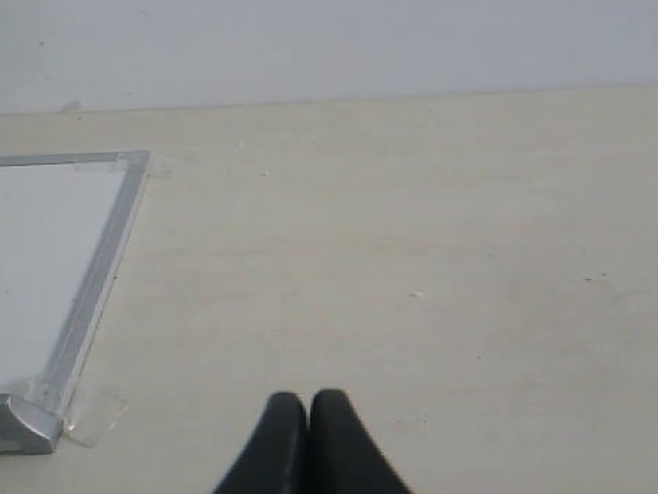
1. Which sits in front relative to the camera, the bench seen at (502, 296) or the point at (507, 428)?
The point at (507, 428).
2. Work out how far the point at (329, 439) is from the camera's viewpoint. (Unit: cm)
Roughly 9.8 cm.
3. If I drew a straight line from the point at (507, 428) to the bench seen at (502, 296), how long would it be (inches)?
Roughly 3.9 in.
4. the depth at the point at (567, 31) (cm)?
Roughly 63.2 cm.
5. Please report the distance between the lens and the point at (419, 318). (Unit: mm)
Roughly 399 mm.
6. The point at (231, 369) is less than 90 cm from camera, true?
Yes.
